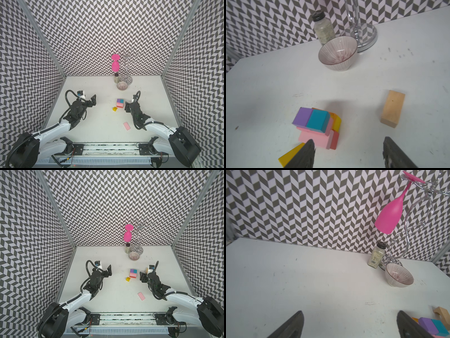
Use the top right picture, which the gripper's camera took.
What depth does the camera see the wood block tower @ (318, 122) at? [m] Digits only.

0.151

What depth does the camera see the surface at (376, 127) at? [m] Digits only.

0.187

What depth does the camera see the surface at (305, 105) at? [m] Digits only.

0.279

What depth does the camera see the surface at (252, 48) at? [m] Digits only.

0.584

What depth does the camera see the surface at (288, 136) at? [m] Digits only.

0.242

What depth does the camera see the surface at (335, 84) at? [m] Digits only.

0.287

